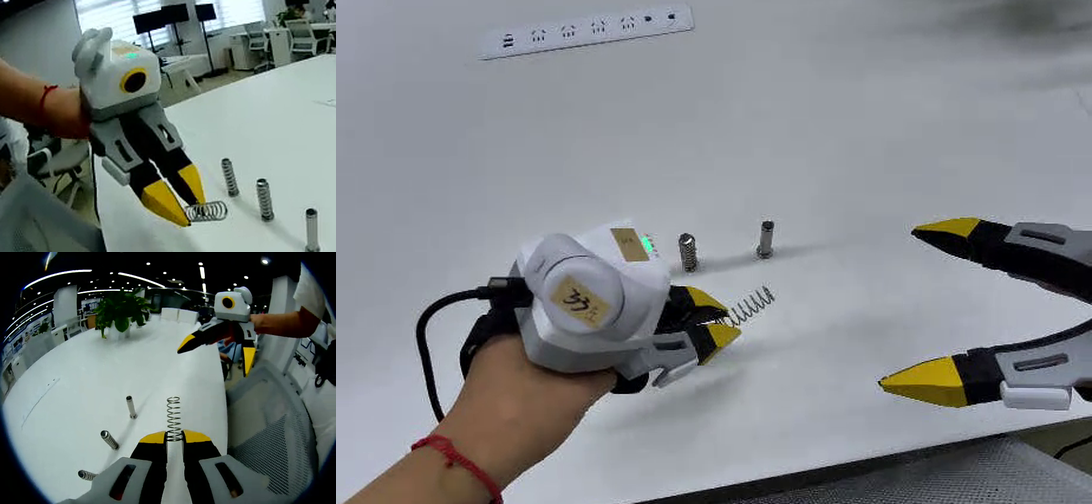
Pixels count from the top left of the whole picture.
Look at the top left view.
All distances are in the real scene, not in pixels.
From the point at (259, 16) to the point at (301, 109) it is 5.42m.
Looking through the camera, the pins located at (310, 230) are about 0.21m away.
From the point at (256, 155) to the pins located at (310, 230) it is 0.25m.
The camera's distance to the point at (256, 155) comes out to 0.46m.
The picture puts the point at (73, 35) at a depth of 4.34m.
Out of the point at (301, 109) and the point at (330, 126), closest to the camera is the point at (330, 126).
